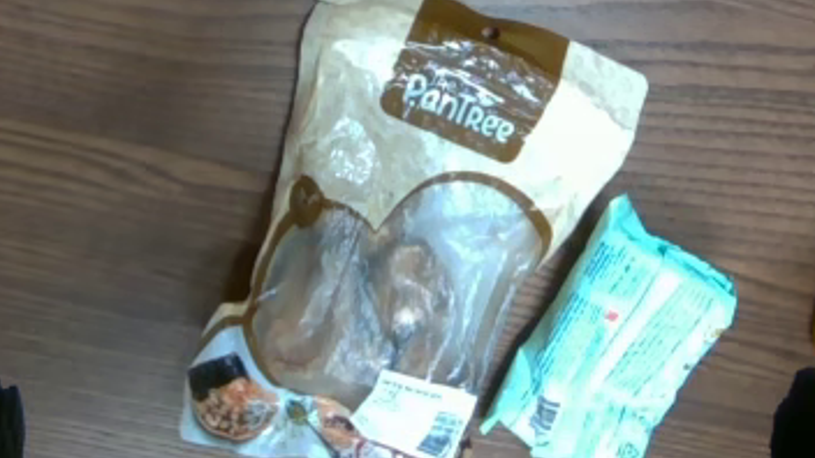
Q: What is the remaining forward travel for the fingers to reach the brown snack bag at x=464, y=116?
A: 23.8 centimeters
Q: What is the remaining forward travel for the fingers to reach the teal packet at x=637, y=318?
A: 19.9 centimeters
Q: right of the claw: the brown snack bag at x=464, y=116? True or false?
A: true
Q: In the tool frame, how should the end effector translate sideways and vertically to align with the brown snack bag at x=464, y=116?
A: 4.1 centimeters right, 6.4 centimeters down
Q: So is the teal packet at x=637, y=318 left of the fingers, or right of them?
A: right
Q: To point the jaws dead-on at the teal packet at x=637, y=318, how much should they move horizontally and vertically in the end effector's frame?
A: 12.0 centimeters right, 14.6 centimeters down
